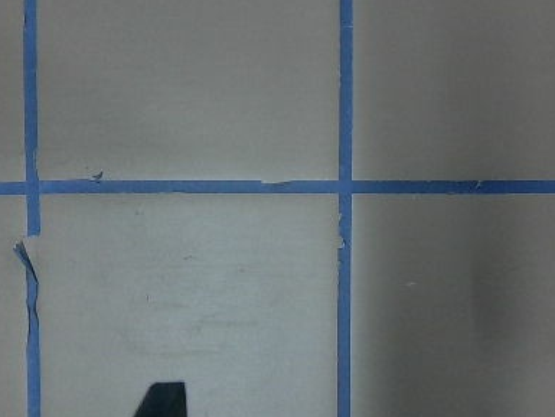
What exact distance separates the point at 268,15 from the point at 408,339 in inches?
10.58

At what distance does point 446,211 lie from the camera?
49.8cm

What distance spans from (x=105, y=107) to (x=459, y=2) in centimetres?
27.9

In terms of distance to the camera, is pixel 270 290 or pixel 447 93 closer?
pixel 447 93

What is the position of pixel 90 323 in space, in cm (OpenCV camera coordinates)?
(-14.3, 8.8, 53.8)

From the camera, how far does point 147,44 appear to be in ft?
1.668

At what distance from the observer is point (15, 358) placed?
547 mm

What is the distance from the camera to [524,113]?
0.484m

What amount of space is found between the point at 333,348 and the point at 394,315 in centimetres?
5.3

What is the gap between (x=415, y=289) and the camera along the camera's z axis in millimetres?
508

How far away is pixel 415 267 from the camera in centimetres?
50.6

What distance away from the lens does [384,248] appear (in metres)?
0.507

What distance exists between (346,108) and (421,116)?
0.187ft

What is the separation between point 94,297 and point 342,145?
0.736ft

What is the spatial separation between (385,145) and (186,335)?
21.2 cm

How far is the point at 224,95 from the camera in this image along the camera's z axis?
507 mm

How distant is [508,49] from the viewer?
0.479 metres

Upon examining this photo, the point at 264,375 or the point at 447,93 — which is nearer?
the point at 447,93

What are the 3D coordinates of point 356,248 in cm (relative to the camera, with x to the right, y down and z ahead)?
(6.1, 3.1, 50.9)

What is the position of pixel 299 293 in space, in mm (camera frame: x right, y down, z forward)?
(17, 65, 518)
